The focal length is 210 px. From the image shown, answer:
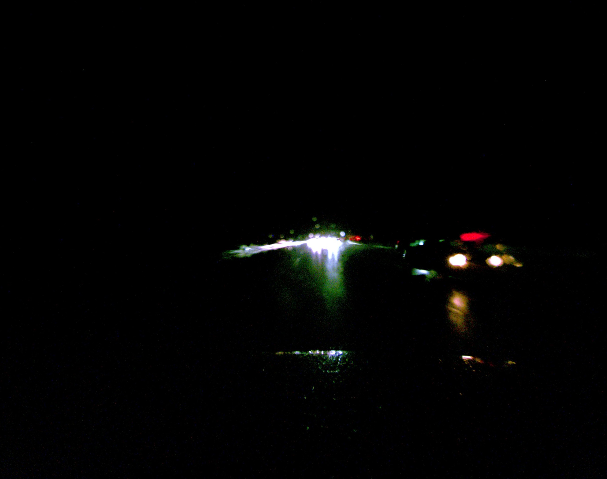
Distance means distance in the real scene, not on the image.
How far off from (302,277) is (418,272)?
4928 millimetres

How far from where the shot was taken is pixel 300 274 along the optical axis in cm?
1029

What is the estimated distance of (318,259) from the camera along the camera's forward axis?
1766 cm

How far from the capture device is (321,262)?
1546cm

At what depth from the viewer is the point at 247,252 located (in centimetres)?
1896

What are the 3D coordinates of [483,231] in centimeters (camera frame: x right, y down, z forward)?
(4131, -245, 4923)

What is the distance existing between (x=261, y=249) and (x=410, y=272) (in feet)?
58.4

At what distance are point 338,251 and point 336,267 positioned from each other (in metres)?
15.5

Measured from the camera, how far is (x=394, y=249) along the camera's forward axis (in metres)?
11.2

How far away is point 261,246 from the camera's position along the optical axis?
81.7ft

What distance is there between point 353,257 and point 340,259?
2.07 metres

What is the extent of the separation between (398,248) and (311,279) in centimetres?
517

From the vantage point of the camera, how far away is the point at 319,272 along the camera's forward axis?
429 inches

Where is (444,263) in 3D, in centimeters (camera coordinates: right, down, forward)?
(570, 90, 867)

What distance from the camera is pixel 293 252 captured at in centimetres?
2729

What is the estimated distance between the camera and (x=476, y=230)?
5023cm

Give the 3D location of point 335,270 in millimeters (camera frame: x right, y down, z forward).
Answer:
(1670, 1517, 11427)
